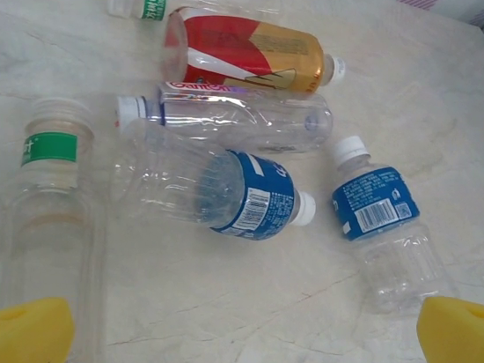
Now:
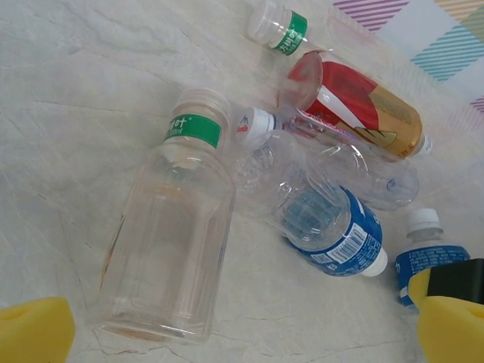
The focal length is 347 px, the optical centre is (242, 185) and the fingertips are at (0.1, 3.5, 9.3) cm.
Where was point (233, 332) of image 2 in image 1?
[165, 331]
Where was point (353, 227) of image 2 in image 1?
[249, 193]
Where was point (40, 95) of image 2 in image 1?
out of view
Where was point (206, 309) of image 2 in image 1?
[90, 341]
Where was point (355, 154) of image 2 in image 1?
[249, 109]
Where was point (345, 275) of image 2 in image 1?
[268, 236]
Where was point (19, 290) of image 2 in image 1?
out of view
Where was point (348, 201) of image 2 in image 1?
[239, 167]
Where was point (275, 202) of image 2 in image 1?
[153, 197]
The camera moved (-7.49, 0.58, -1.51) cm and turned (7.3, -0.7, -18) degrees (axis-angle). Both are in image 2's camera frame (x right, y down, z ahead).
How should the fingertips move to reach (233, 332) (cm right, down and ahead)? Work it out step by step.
Same point in image 1: (165, 331)
Lens distortion: small
With the camera's turn undone = (165, 331) rotated by (-7.3, 0.7, 18) degrees = (114, 352)
Parallax in x = 114 − 233 = -119 px
Pixels from centre = 114 − 242 = -128 px
Depth = (focal length × move right − pixels from centre × move ahead) ÷ parallax = (347 × (-7.49) − (-128) × (-1.51)) ÷ (-119) = (-2599.03 − 193.28) ÷ (-119) = -2792.31 ÷ (-119) = 23.5 cm
Right of the camera = (x − centre x) × depth ÷ focal length = (233 − 242) × 23.5 ÷ 347 = -0.6 cm
Down from the camera = (y − centre y) × depth ÷ focal length = (332 − 185) × 23.5 ÷ 347 = 10.0 cm
From the fingertips = (right, down, depth) − fingertips = (-0.6, 10.0, 23.5) − (0.1, 3.5, 9.3) = (-0.7, 6.5, 14.2) cm
Between the fingers? no
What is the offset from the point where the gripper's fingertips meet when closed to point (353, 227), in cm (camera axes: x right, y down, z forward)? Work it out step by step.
Same point in image 1: (249, 193)
Lens distortion: small
With the camera's turn undone = (249, 193) rotated by (-7.3, 0.7, 18) degrees = (243, 239)
Parallax in x = 243 − 353 = -110 px
Pixels from centre = 243 − 242 = 1 px
Depth = (focal length × move right − pixels from centre × move ahead) ÷ parallax = (347 × (-7.49) − 1 × (-1.51)) ÷ (-110) = (-2599.03 − (-1.51)) ÷ (-110) = -2597.52 ÷ (-110) = 23.6 cm
Right of the camera = (x − centre x) × depth ÷ focal length = (353 − 242) × 23.6 ÷ 347 = 7.5 cm
Down from the camera = (y − centre y) × depth ÷ focal length = (227 − 185) × 23.6 ÷ 347 = 2.9 cm
From the fingertips = (right, down, depth) − fingertips = (7.5, 2.9, 23.6) − (0.1, 3.5, 9.3) = (7.4, -0.6, 14.3) cm
Between the fingers? no
